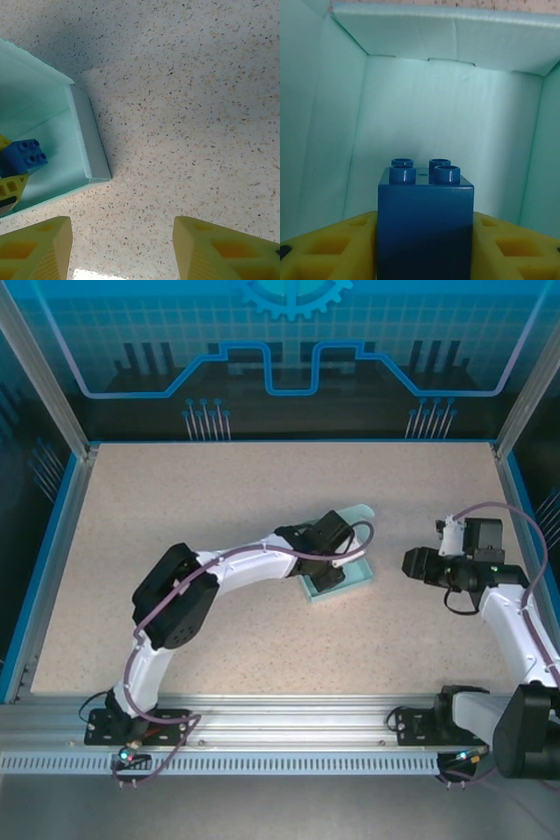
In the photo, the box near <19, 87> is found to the left of the gripper.
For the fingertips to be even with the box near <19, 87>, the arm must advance 14 cm.
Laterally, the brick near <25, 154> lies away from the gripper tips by 10 cm left.
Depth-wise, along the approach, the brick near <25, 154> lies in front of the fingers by 14 cm.
